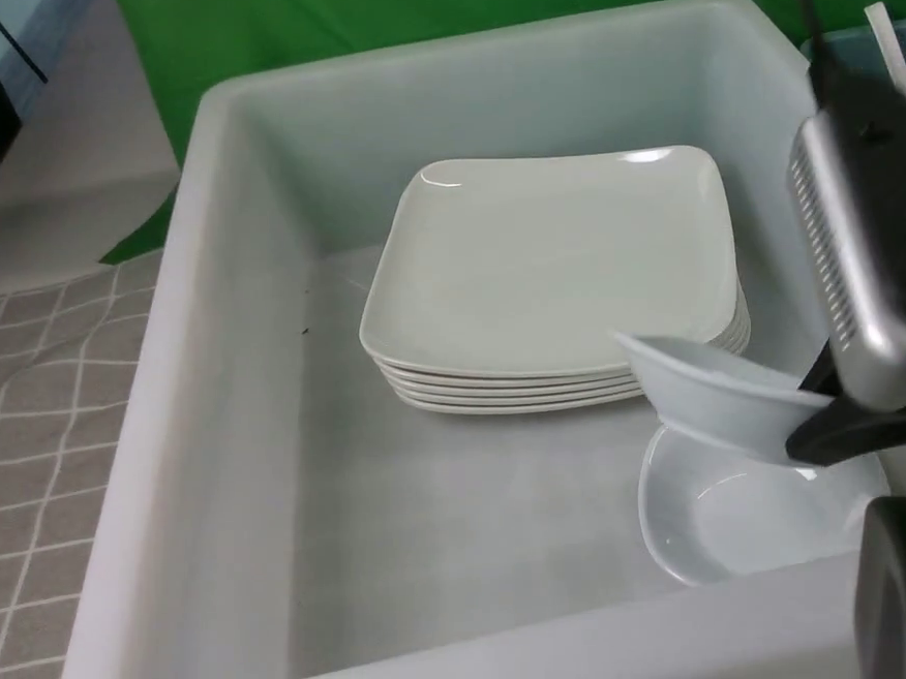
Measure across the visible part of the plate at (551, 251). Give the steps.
Real size ≈ 24.7 cm
Edges: (376, 276), (734, 255)
Apparent size = √((734 - 376)² + (276 - 255)²) = 359 px
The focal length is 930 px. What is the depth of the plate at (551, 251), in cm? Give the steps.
Depth = focal length × real size / apparent size = 930 × 24.7 / 359 = 64.0 cm
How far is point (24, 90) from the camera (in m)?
1.214
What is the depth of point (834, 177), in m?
0.248
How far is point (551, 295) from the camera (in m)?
0.628
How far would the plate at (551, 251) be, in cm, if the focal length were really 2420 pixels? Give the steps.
Depth = focal length × real size / apparent size = 2420 × 24.7 / 359 = 166.5 cm
